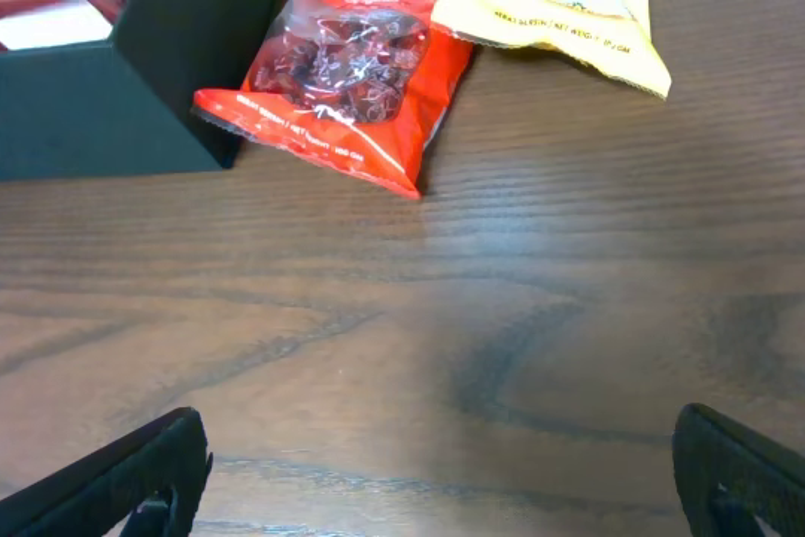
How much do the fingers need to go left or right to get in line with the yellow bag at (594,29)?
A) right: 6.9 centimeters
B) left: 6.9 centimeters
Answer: A
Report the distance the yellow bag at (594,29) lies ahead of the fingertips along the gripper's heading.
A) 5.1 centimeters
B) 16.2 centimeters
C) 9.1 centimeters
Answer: B
